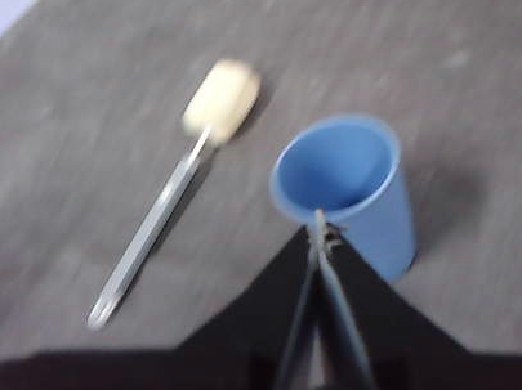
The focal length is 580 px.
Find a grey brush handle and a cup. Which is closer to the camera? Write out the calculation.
Grey brush handle: pixel (125, 270), depth ≈ 50.2 cm
Cup: pixel (338, 167), depth ≈ 41.6 cm
Compare the depths: 41.6 < 50.2
Closer: cup
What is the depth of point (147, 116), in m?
0.648
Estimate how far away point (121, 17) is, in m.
0.831
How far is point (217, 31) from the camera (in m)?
0.718
